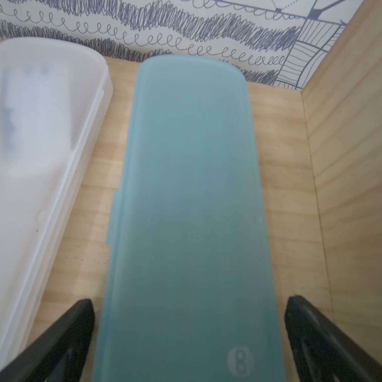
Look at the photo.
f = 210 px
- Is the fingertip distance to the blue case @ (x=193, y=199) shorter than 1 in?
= No
